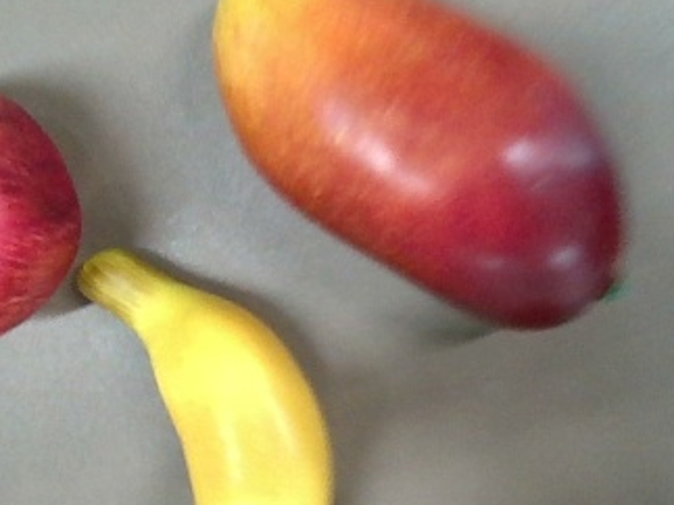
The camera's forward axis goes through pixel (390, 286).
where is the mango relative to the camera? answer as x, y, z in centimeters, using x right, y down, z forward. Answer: 0.6, -3.5, 18.1
